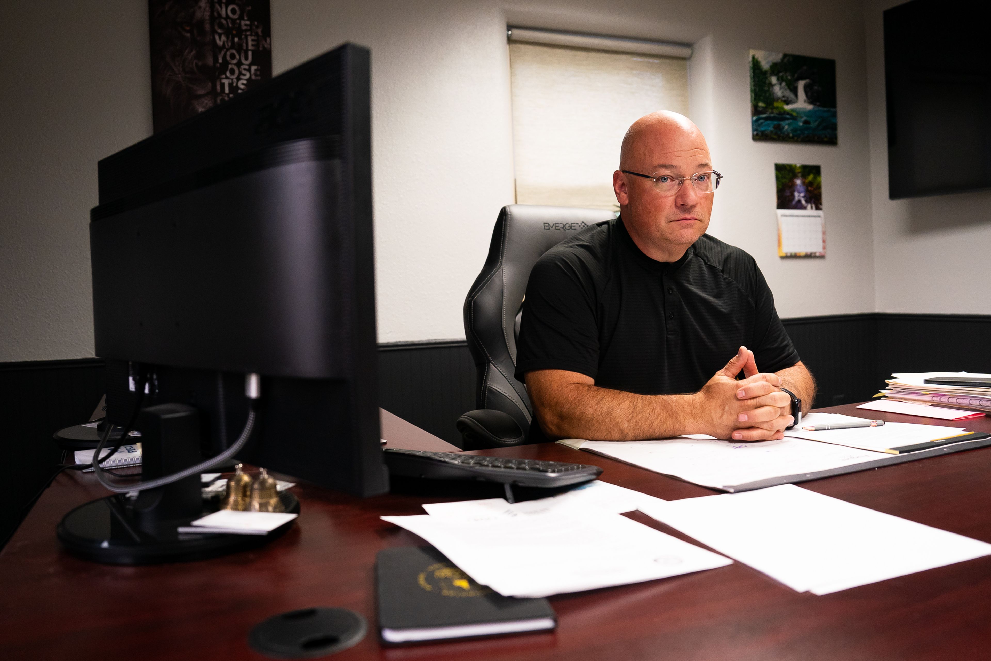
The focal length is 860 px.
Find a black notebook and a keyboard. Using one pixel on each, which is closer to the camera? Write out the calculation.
Black notebook: at (445, 602), depth ≈ 60.1 cm
Keyboard: at (487, 468), depth ≈ 83.7 cm
Comparison: 60.1 < 83.7
Closer to the camera: black notebook
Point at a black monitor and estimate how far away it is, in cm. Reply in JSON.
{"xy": [250, 278], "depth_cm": 68.3}
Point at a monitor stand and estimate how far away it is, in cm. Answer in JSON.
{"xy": [160, 506], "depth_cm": 76.1}
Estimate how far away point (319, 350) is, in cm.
64.4
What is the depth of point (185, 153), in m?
0.77
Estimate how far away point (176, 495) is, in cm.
76.4
